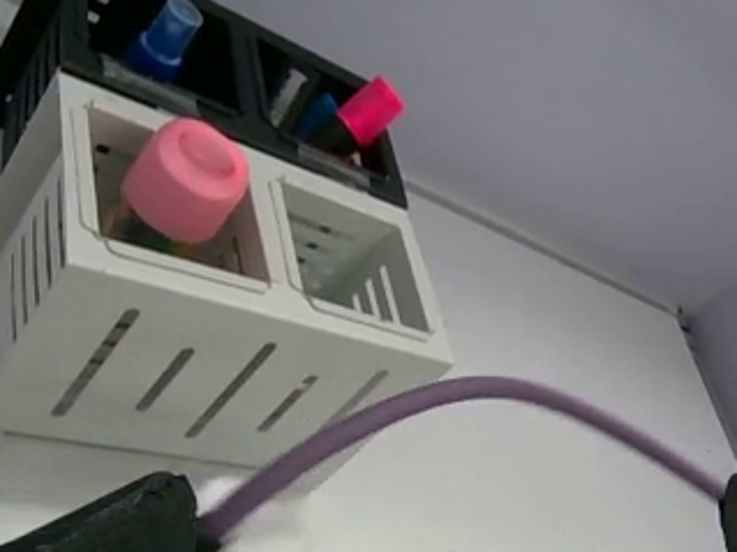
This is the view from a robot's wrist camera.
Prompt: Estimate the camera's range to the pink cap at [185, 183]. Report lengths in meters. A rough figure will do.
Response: Approximately 0.36 m.

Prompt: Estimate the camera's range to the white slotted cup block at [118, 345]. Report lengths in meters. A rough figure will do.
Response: Approximately 0.36 m.

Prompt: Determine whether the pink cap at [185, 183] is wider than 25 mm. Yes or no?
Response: Yes.

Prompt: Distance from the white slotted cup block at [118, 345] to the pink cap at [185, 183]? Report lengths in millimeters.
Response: Approximately 70 mm.

